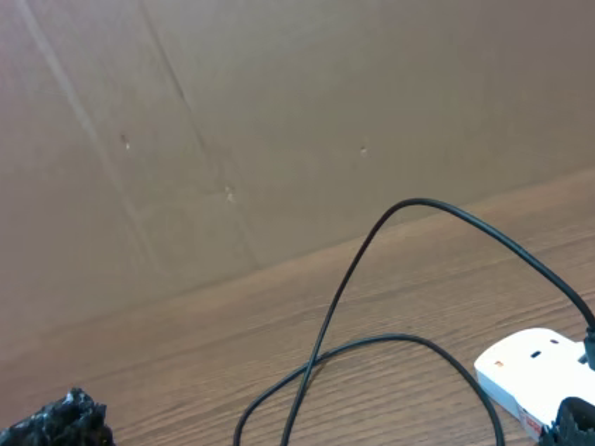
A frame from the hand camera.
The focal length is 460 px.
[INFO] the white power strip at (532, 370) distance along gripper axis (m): 0.159
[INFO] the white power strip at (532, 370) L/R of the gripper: right
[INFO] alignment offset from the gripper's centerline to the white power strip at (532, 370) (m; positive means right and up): 0.125, -0.117
